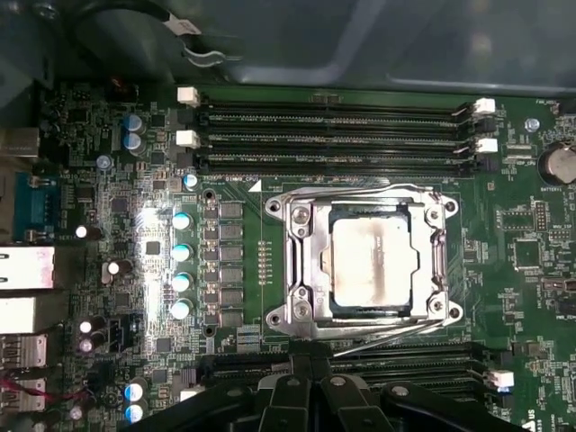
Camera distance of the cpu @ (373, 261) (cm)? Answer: about 17.8cm
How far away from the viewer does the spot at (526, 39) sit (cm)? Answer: about 14.9cm
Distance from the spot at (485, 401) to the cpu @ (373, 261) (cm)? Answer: about 9.0cm
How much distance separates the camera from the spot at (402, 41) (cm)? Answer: about 15.0cm
